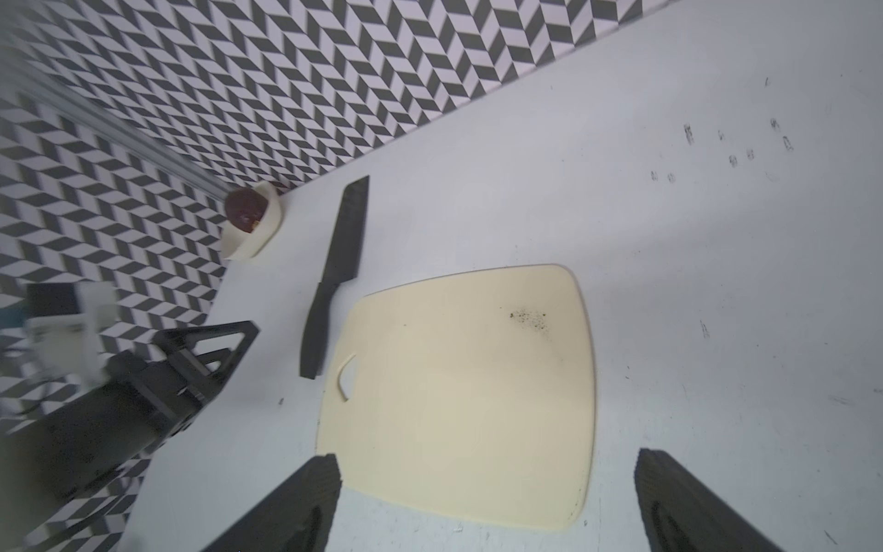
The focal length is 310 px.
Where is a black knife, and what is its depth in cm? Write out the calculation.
Pixel: (341, 254)
Opposite edges: (308, 378), (366, 175)
Size in pixels = √((366 − 308)² + (378 − 175)²) = 211 px
True size ≈ 27.8 cm
Distance from the camera = focal length × true size ÷ size in pixels = 310 × 27.8 ÷ 211 = 40.8 cm
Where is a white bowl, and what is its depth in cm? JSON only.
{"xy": [268, 227], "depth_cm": 54.3}
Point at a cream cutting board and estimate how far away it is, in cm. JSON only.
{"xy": [468, 392], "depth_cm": 26.2}
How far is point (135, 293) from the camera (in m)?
0.58
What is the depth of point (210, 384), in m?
0.27
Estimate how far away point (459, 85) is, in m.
0.43
